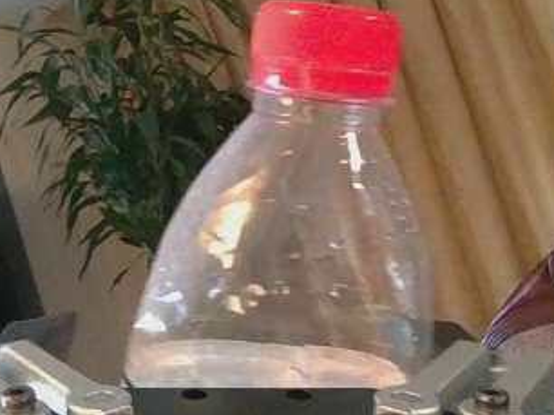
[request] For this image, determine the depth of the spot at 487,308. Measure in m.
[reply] Around 2.325 m
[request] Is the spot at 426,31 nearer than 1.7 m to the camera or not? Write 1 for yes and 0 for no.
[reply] 0
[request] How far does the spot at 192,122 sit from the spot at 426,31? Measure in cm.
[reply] Around 81.1 cm
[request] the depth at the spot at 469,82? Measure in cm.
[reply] Around 221.8 cm
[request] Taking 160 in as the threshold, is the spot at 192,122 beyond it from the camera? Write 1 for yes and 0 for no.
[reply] 0
